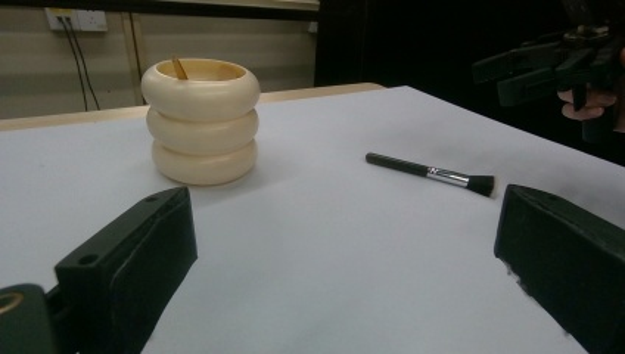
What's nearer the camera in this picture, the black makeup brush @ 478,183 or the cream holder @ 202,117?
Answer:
The cream holder is the nearer one.
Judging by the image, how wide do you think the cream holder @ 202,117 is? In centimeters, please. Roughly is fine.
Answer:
10 centimeters wide.
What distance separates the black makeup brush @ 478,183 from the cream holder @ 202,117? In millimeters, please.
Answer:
Best guess: 295 millimeters.
